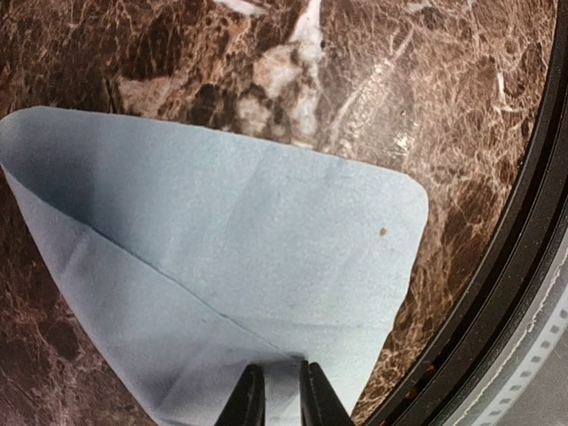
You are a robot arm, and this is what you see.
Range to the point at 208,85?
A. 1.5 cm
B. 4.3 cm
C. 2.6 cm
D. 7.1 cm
D
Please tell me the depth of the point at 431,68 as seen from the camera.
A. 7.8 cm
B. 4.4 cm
A
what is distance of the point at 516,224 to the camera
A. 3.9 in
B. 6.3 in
A
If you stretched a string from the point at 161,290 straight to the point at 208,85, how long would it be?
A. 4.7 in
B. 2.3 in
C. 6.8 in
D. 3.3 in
B
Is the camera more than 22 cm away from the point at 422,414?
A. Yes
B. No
B
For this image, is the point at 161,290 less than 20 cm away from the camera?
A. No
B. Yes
B
